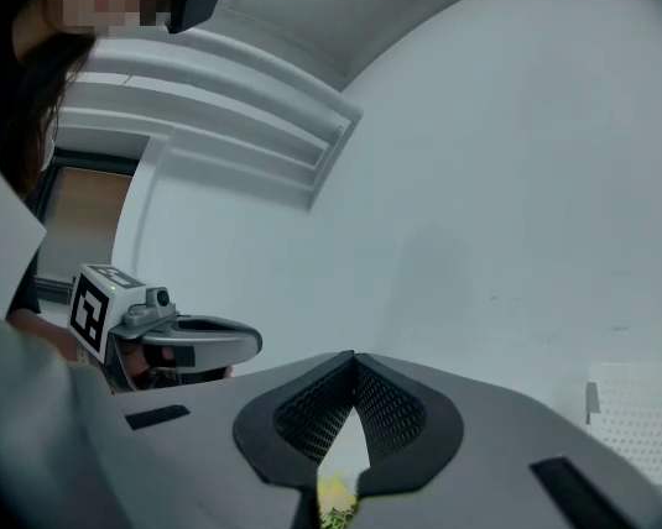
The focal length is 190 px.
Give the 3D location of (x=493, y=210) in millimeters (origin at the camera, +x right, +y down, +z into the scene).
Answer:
(375, -126, 330)

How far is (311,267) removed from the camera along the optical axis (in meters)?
1.077

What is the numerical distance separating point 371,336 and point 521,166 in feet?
2.199

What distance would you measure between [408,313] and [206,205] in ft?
3.532

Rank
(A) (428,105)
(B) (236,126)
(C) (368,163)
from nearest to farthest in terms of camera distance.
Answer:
(A) (428,105), (C) (368,163), (B) (236,126)

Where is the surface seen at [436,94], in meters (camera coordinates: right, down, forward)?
(0.358, -0.617, 0.459)

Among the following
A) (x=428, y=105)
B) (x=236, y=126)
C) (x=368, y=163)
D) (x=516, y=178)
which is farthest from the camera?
(x=236, y=126)

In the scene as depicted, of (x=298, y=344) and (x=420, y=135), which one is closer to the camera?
(x=420, y=135)

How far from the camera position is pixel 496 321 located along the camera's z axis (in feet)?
1.002

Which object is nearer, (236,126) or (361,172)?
(361,172)

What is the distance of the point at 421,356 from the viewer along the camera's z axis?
455 millimetres

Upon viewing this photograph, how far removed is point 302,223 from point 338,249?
17.44 inches

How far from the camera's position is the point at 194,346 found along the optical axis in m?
0.133

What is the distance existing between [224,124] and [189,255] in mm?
772

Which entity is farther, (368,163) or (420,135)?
(368,163)

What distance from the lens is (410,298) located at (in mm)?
514

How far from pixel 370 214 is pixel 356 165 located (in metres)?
0.304

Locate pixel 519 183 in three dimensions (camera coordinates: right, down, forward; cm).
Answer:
(41.6, -18.3, 27.4)

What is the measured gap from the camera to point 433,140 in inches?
18.77

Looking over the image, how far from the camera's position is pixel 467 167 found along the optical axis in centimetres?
38.6

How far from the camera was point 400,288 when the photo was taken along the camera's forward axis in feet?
1.808

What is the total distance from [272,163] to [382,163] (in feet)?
2.482

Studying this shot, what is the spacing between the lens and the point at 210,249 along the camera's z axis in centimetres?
90.2
